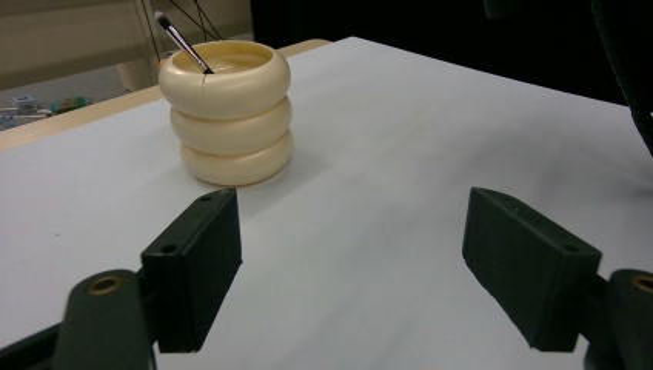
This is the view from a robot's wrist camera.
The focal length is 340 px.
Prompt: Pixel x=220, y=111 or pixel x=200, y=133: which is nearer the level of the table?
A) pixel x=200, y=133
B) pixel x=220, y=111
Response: A)

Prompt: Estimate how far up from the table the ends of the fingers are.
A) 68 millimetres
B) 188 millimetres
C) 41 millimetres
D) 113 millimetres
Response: D)

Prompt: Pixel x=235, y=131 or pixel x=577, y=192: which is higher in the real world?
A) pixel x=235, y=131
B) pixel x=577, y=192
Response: A)

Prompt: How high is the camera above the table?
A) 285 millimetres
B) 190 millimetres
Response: B)

